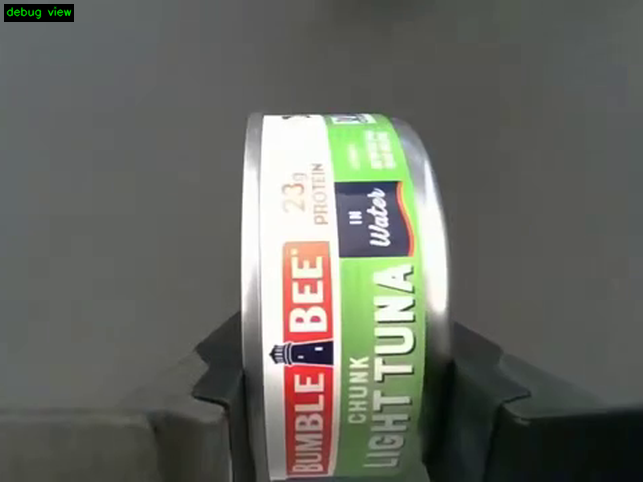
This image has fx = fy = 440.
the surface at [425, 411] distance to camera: 7.4 cm.
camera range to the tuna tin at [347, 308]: 7.0 cm.
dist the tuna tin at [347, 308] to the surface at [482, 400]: 2.3 cm.
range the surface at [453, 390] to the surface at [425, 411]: 0.7 cm.
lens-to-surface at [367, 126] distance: 8.9 cm.
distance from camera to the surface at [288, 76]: 19.4 cm.
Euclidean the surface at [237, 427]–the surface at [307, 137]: 5.3 cm.
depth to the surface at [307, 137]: 8.4 cm.
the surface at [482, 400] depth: 6.3 cm.
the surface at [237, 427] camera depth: 6.7 cm.
